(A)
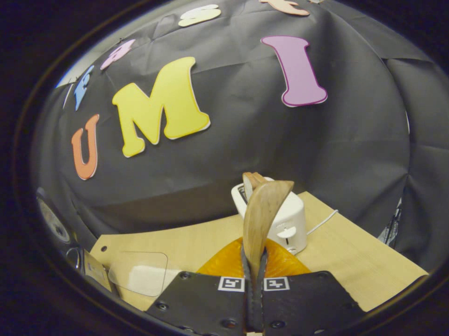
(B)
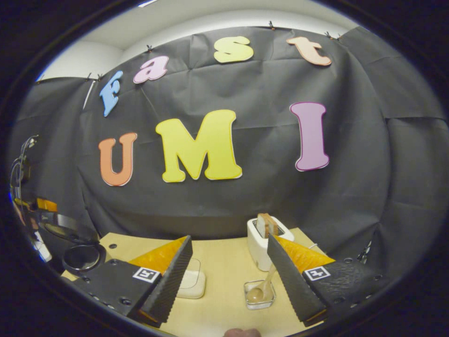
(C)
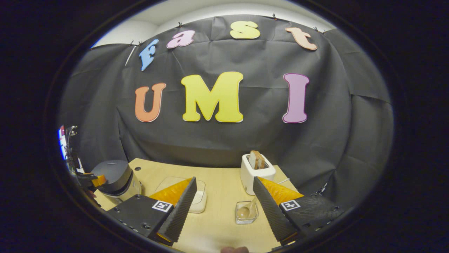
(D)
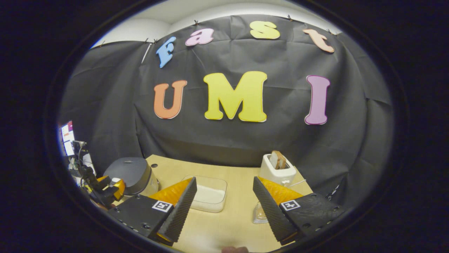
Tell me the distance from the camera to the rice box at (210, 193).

approximately 445 mm

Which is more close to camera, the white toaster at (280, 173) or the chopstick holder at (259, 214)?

the chopstick holder

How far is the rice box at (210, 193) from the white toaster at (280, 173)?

approximately 309 mm

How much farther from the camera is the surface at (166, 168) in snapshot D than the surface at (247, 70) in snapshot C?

181 mm

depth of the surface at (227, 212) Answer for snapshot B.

approximately 611 mm

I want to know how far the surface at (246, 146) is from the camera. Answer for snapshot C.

approximately 631 mm

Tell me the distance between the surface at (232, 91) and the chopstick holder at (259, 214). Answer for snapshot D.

approximately 643 mm

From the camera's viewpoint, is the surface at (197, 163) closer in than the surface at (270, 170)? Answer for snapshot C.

no

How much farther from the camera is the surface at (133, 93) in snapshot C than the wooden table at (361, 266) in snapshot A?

488 mm

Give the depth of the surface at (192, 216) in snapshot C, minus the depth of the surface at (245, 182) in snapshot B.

-236 mm

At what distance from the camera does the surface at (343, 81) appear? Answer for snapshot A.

approximately 316 mm

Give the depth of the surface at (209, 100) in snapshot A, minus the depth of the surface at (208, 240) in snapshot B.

-276 mm

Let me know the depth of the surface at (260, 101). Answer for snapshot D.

approximately 534 mm

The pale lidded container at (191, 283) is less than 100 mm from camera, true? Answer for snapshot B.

no

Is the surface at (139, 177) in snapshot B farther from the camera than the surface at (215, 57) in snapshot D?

yes

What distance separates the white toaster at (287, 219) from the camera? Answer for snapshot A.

approximately 225 mm

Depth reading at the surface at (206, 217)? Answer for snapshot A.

approximately 534 mm

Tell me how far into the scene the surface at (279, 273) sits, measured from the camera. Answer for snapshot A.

approximately 67 mm

